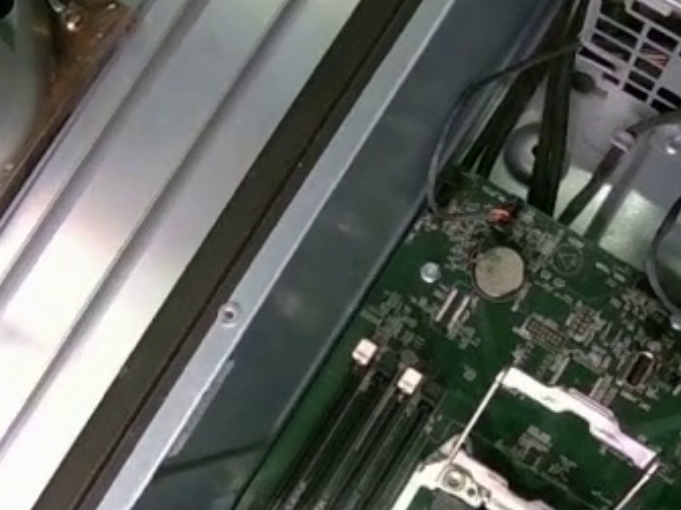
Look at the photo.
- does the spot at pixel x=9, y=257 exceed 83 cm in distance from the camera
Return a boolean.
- false
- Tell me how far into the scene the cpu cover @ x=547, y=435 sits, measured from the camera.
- 30.5 cm
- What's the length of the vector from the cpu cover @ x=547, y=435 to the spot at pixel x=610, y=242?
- 8.5 cm
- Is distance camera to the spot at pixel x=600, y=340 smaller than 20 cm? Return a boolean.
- false
